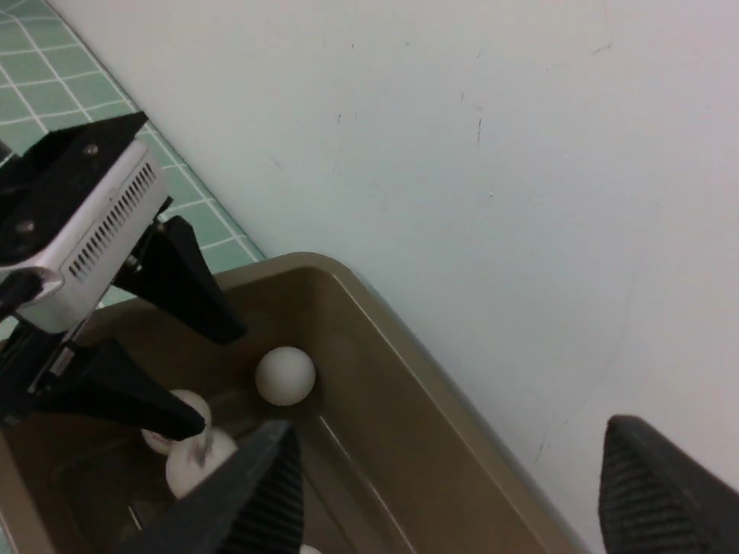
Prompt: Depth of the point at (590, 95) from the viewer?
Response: Roughly 331 millimetres from the viewpoint.

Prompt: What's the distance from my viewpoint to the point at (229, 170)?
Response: 602 millimetres, roughly.

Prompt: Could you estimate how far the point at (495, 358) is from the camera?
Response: 435 millimetres from the camera.

